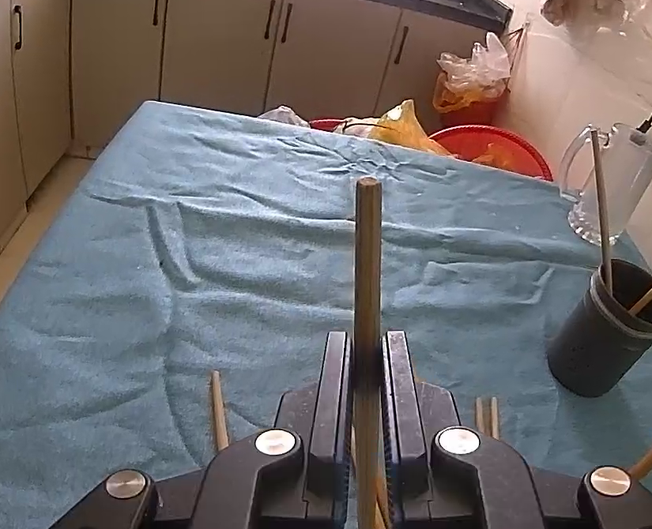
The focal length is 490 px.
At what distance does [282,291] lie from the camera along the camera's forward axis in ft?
1.324

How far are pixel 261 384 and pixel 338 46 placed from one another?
132.2 centimetres

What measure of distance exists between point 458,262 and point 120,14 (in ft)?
4.614

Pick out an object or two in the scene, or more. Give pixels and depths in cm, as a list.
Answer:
- wooden chopstick (369, 264): 10.7 cm
- blue cloth (182, 295): 37.5 cm

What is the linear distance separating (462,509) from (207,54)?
1.581 m

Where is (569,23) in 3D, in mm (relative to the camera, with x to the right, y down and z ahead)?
(587, -581, 966)

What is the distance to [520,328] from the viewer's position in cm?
42.5

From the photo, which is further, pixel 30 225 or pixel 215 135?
pixel 30 225

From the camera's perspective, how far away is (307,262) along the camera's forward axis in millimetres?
436

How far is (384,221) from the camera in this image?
19.97 inches

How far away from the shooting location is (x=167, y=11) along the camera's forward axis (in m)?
1.323

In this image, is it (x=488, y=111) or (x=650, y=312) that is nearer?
(x=650, y=312)

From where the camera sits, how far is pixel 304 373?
347 millimetres

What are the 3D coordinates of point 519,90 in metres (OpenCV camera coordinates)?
(0.542, -0.486, 1.224)

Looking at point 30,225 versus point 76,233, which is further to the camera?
point 30,225

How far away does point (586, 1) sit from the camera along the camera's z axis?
865 millimetres

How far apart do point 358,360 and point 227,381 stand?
230mm

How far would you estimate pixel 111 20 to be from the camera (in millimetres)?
1328
